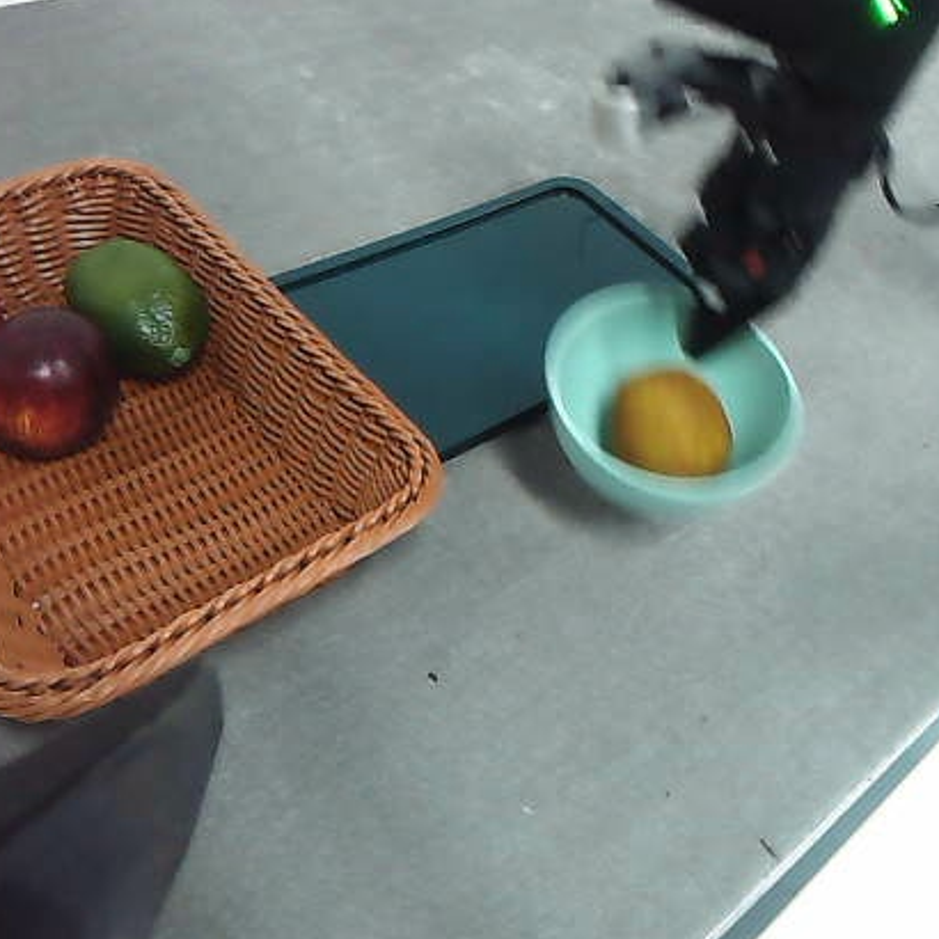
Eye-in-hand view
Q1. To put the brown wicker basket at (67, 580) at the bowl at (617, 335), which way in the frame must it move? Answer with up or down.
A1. Up.

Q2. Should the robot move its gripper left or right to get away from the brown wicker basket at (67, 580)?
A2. Right.

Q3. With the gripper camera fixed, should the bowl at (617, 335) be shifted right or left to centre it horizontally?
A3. Left.

